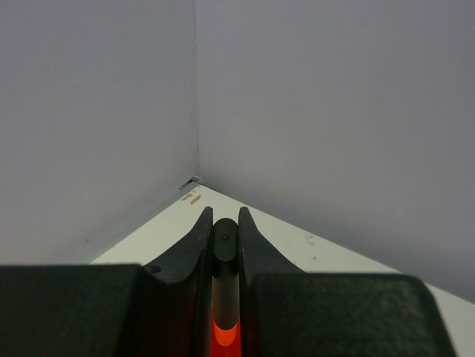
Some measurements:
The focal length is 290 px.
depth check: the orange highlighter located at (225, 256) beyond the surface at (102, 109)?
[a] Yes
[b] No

[b]

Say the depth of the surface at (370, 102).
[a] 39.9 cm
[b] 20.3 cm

[a]

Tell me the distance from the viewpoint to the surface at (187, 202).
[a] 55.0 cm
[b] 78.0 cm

[a]

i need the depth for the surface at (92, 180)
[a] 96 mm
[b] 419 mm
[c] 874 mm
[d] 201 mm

[b]

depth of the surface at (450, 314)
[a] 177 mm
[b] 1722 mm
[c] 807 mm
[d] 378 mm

[d]

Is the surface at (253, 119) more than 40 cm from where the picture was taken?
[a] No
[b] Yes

[b]

